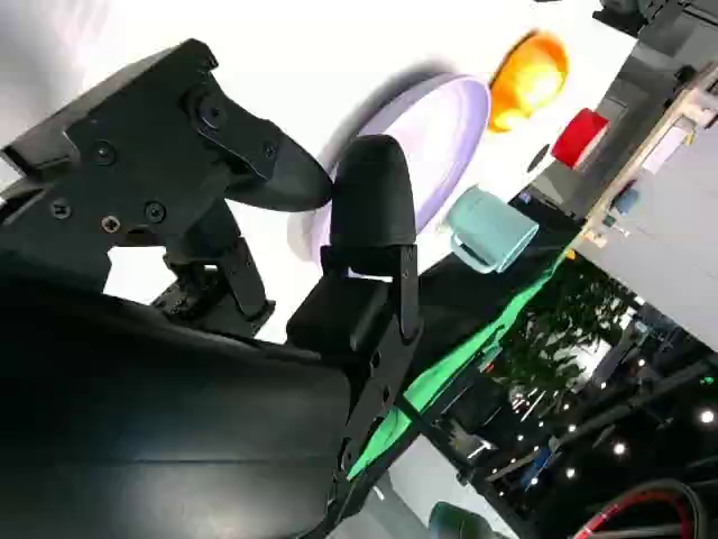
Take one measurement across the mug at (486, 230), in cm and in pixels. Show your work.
Physical size ≈ 9.3 cm
Edge pixels: (465, 263), (505, 203)
Size in pixels = √((505 − 465)² + (263 − 203)²) = 72 px
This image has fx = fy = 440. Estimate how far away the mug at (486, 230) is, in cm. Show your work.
Depth = focal length × physical size ÷ size in pixels = 440 × 9.3 ÷ 72 = 56.8 cm
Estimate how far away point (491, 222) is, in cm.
54.9
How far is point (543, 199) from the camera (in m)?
1.223
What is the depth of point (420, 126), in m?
0.344
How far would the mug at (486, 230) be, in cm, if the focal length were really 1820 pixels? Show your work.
Depth = focal length × physical size ÷ size in pixels = 1820 × 9.3 ÷ 72 = 235.1 cm
